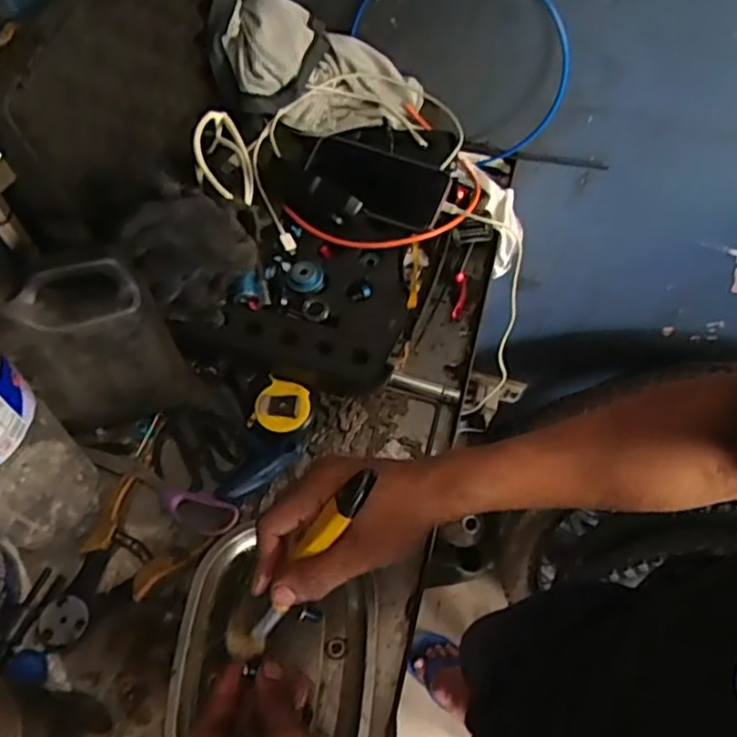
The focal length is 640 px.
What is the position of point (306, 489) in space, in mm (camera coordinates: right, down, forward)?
(-41, 80, 425)

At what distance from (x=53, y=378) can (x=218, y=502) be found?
0.570 feet

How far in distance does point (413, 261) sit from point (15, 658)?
53.1cm

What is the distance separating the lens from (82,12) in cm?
48.3

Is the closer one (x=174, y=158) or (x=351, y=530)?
(x=351, y=530)

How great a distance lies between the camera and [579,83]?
0.716 meters

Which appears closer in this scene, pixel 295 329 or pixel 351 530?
pixel 351 530

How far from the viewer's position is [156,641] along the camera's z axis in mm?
528

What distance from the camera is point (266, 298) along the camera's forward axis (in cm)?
63.1

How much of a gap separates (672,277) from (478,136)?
1.175ft

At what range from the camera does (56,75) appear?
0.483 metres

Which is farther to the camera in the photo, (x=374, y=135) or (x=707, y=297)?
(x=707, y=297)

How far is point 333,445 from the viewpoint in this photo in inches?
24.31

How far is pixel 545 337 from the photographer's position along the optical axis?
1.113 meters

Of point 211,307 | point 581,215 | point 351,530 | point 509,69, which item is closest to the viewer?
point 351,530

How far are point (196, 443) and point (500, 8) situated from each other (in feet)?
1.780

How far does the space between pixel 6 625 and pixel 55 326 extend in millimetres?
246

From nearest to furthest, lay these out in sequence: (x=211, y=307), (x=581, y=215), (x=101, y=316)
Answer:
(x=101, y=316) < (x=211, y=307) < (x=581, y=215)

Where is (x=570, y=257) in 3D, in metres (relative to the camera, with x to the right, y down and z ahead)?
(0.296, -0.162, 0.936)

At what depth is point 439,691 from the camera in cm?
124.6

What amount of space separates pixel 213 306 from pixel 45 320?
0.532 ft

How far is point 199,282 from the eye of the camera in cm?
60.9

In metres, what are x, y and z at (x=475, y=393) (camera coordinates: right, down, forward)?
(0.216, 0.051, 1.291)
